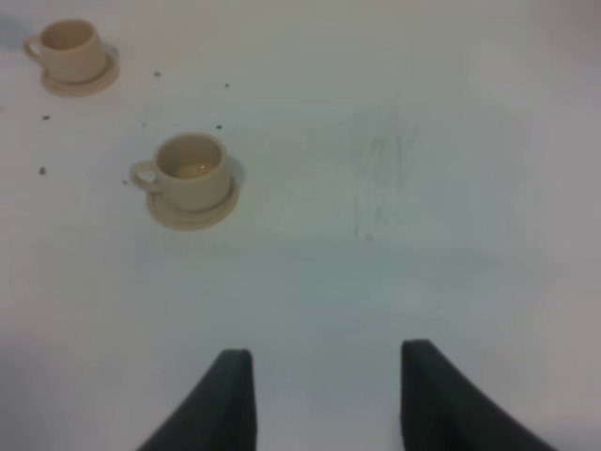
What depth would a depth sensor at the camera report for the spot at (173, 332) (millimeters)? Close to 386 millimeters.
Which is nearer in depth, the spot at (577, 59) or the spot at (530, 246)? Looks like the spot at (530, 246).
What's the depth to the spot at (200, 269) (millimeters)? 419 millimeters, roughly.
Checking: how far is the spot at (268, 51) from my camera right now (millimeters)? I'd estimate 598 millimeters.
Along the viewing direction, how far away is the spot at (583, 244) (millimeters)? The camera is 426 millimeters from the spot at (583, 244).
